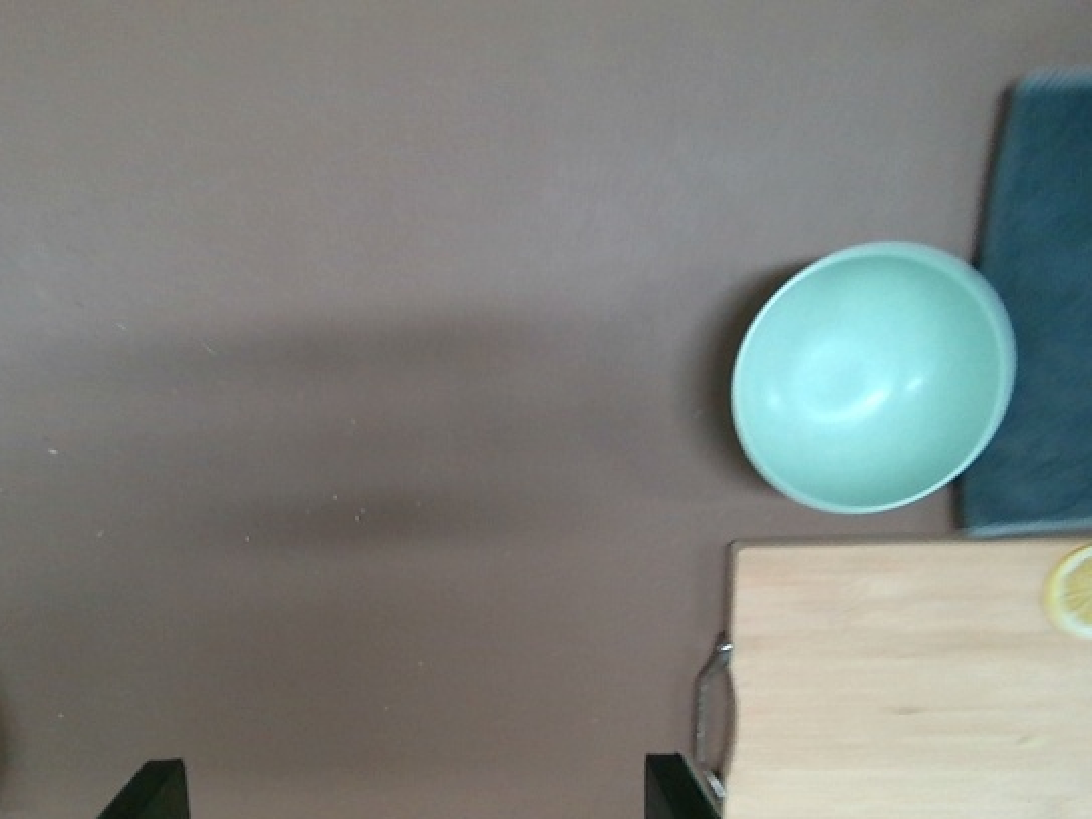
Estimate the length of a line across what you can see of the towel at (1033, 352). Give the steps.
Actual size: about 24.2 cm
Edges: (1033, 75), (1033, 532)
Size in pixels = 532 - 75 = 457 px
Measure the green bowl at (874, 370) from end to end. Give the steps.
Actual size: about 13.1 cm
Edges: (816, 264), (930, 492)
Size in pixels = sqrt((930 - 816)^2 + (492 - 264)^2) = 255 px
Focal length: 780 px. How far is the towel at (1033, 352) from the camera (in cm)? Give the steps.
Distance = focal length * actual size / size in pixels = 780 * 24.2 / 457 = 41.3 cm
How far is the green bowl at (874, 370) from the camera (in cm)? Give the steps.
Distance = focal length * actual size / size in pixels = 780 * 13.1 / 255 = 40.1 cm
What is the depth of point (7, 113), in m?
0.440
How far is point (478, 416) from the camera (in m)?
0.459
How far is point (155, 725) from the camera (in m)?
0.533
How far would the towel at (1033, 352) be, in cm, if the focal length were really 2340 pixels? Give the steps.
Distance = focal length * actual size / size in pixels = 2340 * 24.2 / 457 = 123.9 cm
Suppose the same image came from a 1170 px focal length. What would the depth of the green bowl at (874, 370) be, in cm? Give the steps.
Distance = focal length * actual size / size in pixels = 1170 * 13.1 / 255 = 60.1 cm
